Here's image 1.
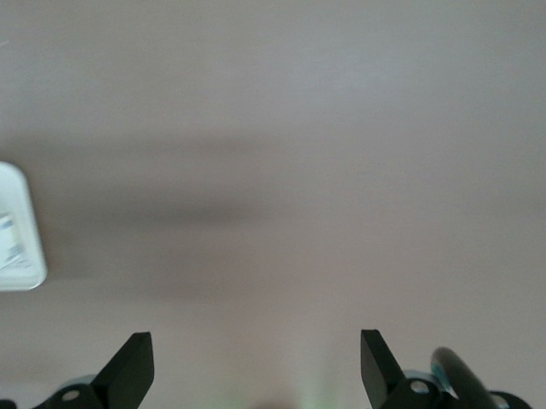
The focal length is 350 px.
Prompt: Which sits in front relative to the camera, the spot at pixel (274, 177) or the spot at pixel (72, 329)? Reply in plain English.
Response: The spot at pixel (274, 177), by the look of it.

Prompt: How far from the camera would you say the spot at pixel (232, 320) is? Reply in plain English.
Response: That's 63.4 centimeters.

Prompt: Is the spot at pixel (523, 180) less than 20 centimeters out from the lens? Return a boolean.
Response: False

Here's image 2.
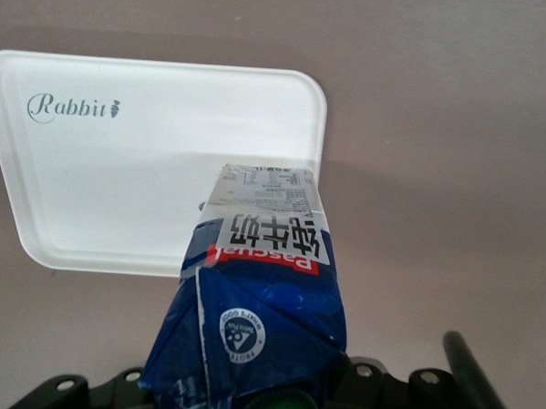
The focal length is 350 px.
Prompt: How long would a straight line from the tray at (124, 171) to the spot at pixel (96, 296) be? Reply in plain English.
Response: 16.8 centimeters

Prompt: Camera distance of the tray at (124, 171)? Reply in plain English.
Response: The depth is 34.9 centimeters.

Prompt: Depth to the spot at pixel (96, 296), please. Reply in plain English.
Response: I'd say 41.6 centimeters.

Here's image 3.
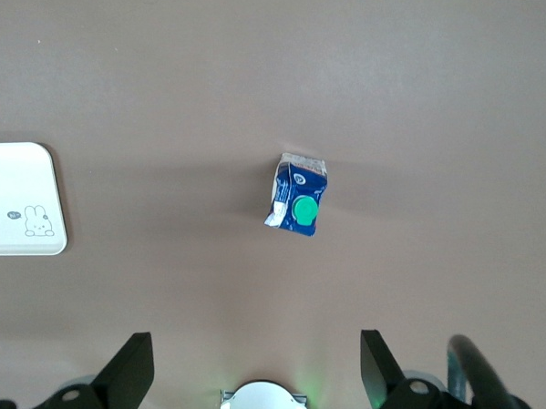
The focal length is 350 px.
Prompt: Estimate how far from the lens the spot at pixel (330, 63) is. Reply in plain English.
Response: I'd estimate 57.7 centimeters.

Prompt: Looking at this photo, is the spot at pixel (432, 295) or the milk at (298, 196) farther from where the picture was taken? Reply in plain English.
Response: That's the spot at pixel (432, 295).

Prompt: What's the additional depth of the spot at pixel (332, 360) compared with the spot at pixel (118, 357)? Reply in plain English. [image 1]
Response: Approximately 53.0 centimeters.

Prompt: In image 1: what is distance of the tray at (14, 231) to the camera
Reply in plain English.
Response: 58.2 centimeters.

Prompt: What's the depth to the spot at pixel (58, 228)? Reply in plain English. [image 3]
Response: The depth is 68.7 centimeters.

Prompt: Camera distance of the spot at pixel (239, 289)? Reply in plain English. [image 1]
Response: Close to 61.6 centimeters.

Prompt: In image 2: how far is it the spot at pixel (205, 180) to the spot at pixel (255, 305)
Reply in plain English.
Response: Roughly 25.2 centimeters.

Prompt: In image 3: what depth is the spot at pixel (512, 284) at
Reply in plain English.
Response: The camera is 64.8 centimeters from the spot at pixel (512, 284).

